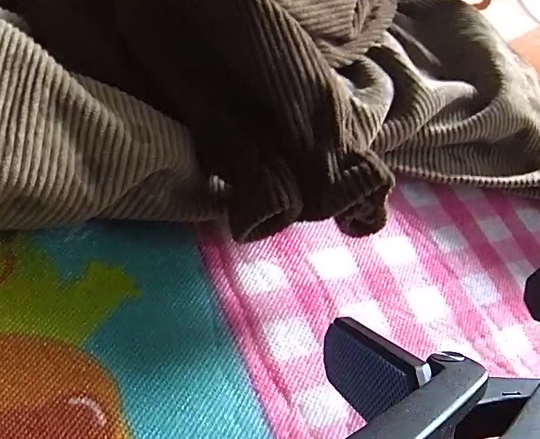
**what is distance of the surface at column 35, row 374 to the camera
[centimeters]**
16.2cm.

**Which would the camera see as farther away: the surface at column 43, row 412 or the surface at column 19, row 233?**
The surface at column 19, row 233.

**How far is the surface at column 515, row 141 from where the picture was taken? [centimeters]**
28.2cm.

**delta depth the surface at column 213, row 117 vs the surface at column 76, row 326? [centimeters]**
2.8cm.

